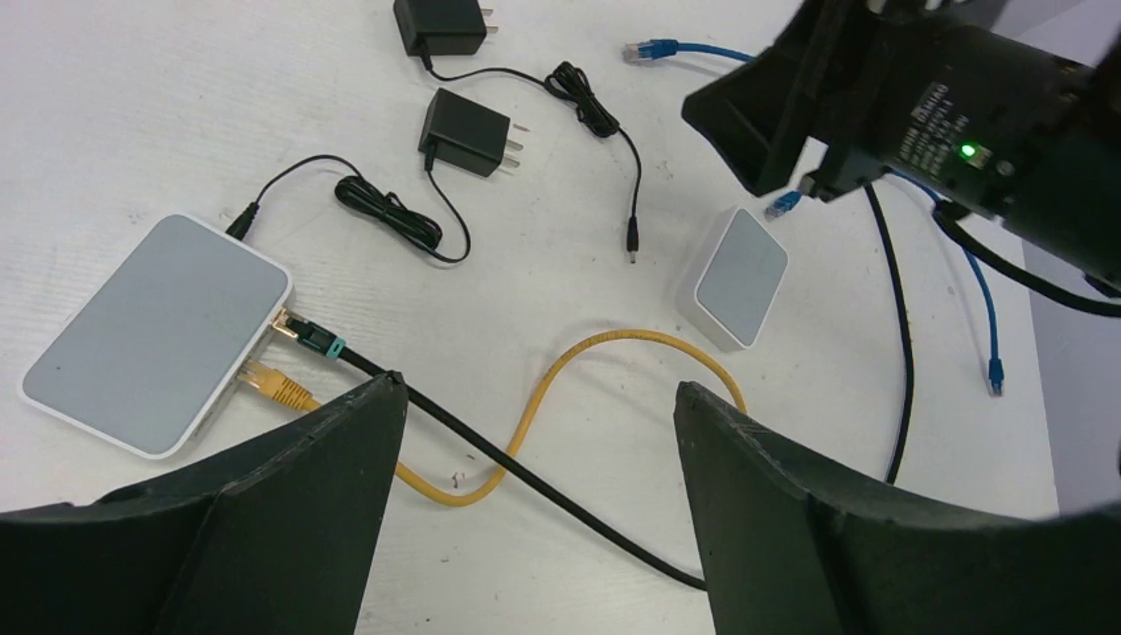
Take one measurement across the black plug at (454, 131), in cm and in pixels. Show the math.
Real size ≈ 5.3 cm
Edges: (423, 127), (507, 140)
Size in the image = √((507 − 423)² + (140 − 127)²) = 85 px
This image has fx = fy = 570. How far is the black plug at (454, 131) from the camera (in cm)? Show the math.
Distance = focal length × real size / size in the image = 570 × 5.3 / 85 = 35.5 cm
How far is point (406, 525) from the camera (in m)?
0.319
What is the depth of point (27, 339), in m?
0.255
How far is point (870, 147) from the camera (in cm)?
23.3
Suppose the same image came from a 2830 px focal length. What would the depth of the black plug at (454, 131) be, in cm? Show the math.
Distance = focal length × real size / size in the image = 2830 × 5.3 / 85 = 176.5 cm
